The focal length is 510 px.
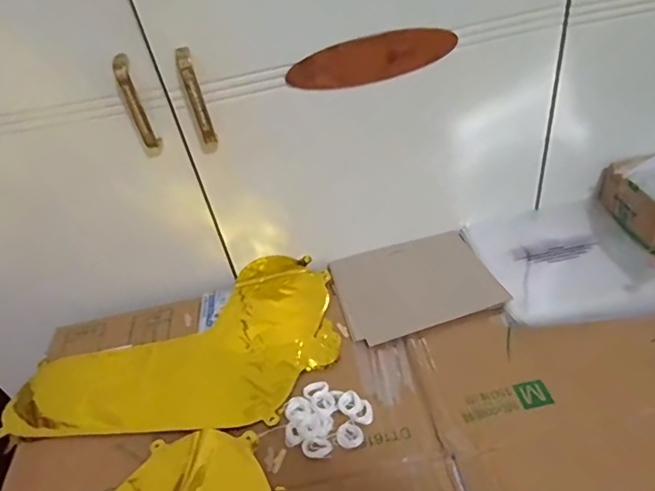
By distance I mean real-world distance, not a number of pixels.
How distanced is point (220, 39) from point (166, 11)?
0.07 m

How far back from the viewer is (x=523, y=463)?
470 mm

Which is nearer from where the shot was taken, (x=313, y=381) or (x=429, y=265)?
(x=313, y=381)

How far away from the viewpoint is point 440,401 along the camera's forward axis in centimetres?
54.5

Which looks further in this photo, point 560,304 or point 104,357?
point 560,304

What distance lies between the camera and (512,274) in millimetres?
780

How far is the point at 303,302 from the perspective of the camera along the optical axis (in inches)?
27.96

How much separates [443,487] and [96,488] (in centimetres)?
35.9

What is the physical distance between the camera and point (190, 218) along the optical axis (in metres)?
0.70

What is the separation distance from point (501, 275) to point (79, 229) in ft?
2.01

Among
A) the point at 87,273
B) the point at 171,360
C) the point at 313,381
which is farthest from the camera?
the point at 87,273

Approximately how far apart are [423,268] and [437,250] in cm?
3.5

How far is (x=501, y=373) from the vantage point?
22.20 inches

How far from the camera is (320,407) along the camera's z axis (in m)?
0.55

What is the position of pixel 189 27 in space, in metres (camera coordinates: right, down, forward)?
(-0.172, -0.269, 0.679)

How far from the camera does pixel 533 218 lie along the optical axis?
78.3 cm

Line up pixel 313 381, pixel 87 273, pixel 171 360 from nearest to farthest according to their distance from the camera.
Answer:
pixel 313 381 < pixel 171 360 < pixel 87 273

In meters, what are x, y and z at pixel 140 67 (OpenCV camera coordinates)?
(-0.205, -0.194, 0.594)

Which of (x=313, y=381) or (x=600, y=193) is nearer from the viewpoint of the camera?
(x=313, y=381)

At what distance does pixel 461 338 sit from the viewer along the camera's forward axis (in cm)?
61.1

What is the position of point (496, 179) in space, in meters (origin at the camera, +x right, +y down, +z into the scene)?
(0.243, -0.092, 0.737)

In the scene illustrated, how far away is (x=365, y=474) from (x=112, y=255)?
456 mm

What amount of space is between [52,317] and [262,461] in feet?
1.40
